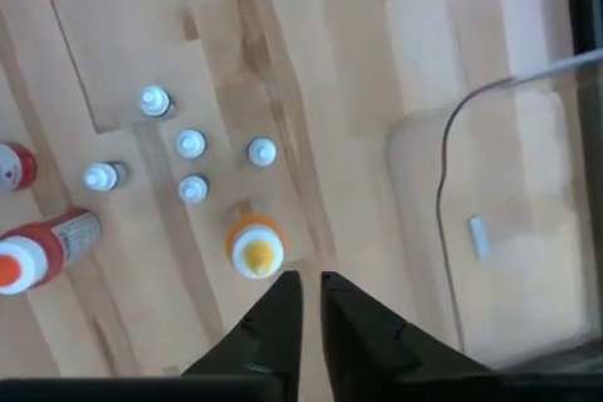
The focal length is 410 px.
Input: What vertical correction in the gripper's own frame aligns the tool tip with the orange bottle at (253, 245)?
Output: It's 2.8 cm down in the gripper's frame.
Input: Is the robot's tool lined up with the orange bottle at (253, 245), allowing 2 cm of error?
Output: no
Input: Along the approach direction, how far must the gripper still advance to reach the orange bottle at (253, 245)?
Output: 9.7 cm more.
